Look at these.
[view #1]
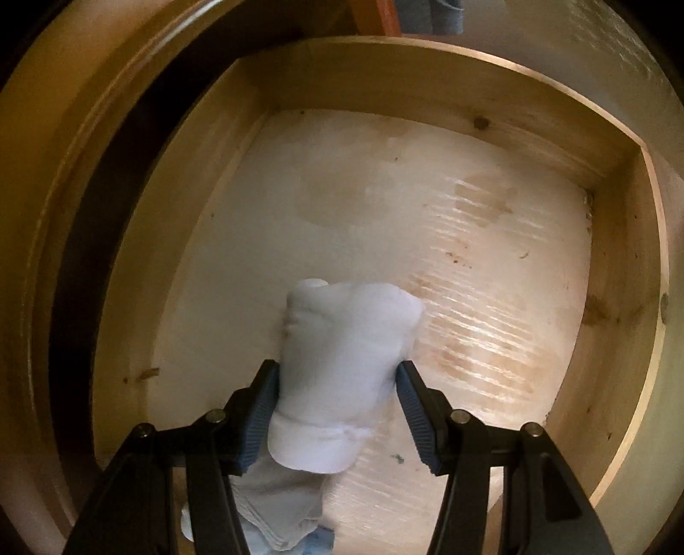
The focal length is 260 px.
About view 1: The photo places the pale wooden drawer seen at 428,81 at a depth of 106 mm.
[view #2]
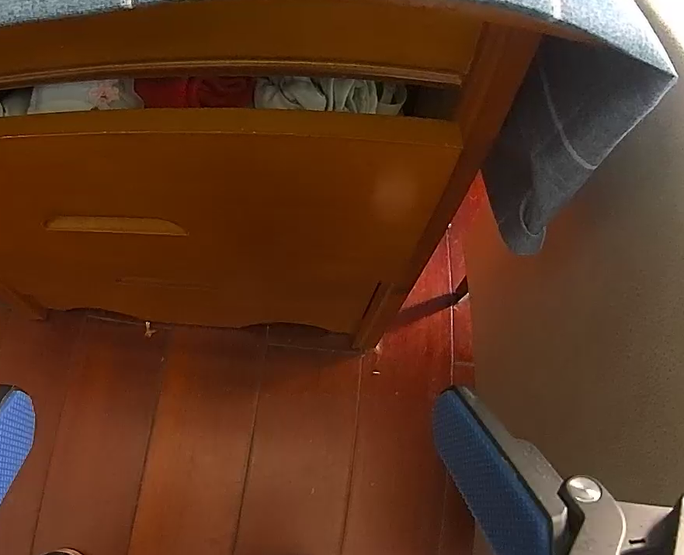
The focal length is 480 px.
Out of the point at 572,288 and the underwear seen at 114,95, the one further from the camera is the point at 572,288.
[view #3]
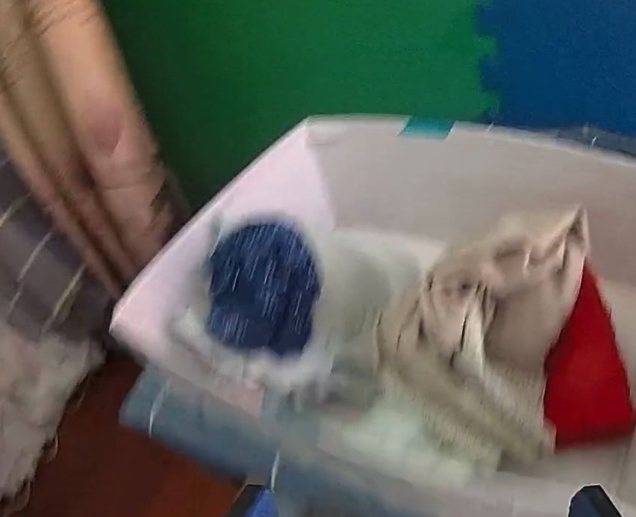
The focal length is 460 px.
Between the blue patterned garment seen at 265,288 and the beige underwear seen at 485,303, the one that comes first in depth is the beige underwear.
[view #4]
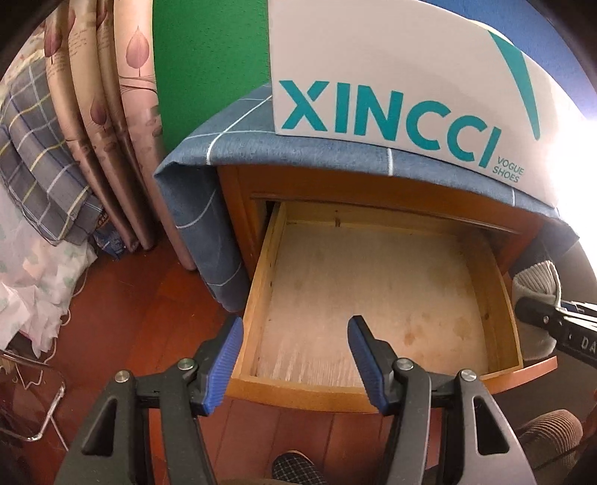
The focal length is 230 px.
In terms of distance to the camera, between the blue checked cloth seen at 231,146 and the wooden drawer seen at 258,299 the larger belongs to the wooden drawer.
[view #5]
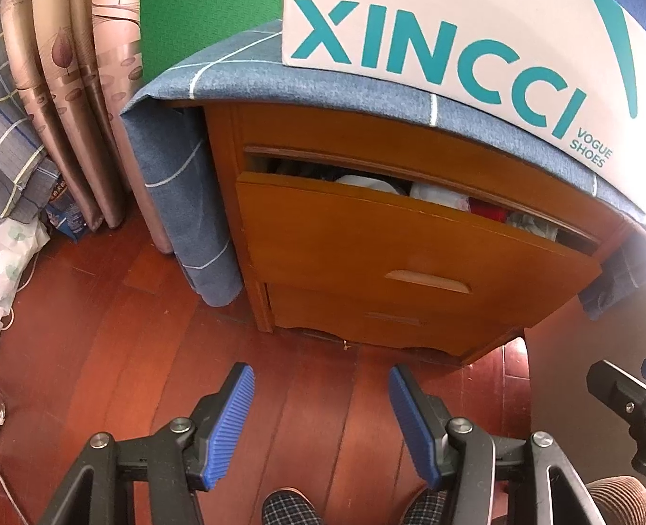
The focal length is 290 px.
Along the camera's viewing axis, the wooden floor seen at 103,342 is 495 mm out.
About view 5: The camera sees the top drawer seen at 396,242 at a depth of 285 mm.
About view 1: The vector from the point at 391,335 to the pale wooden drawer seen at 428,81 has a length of 143 mm.
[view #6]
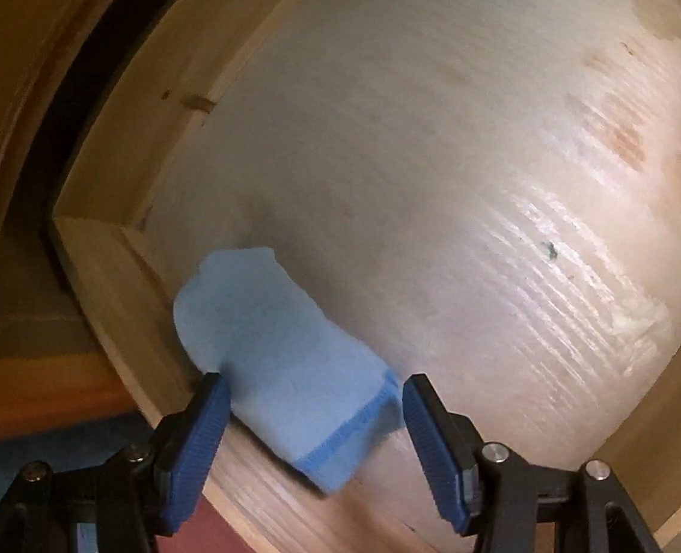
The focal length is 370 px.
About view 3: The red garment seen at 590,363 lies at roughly 211 mm from the camera.
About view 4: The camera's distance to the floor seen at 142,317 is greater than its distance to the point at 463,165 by 442 mm.
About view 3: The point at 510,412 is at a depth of 188 mm.
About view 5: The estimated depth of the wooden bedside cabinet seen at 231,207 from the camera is 303 mm.
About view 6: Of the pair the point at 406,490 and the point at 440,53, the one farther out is the point at 440,53.
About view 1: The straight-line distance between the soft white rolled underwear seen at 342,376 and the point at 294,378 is 21 mm.
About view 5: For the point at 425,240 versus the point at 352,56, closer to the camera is the point at 352,56.
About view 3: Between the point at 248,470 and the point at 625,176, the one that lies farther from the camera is the point at 248,470.
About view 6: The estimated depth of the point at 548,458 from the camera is 111 mm.
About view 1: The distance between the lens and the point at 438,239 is 144 mm.
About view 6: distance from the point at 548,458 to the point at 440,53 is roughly 174 mm
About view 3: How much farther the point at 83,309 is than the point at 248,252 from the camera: 678 mm.
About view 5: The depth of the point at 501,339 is 430 mm.
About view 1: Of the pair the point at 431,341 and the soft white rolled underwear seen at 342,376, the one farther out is the point at 431,341.
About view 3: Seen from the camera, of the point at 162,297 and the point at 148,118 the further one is the point at 148,118.
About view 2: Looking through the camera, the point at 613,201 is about 258 mm away.
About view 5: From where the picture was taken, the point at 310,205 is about 266 mm away.
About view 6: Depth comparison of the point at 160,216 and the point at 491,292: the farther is the point at 160,216.
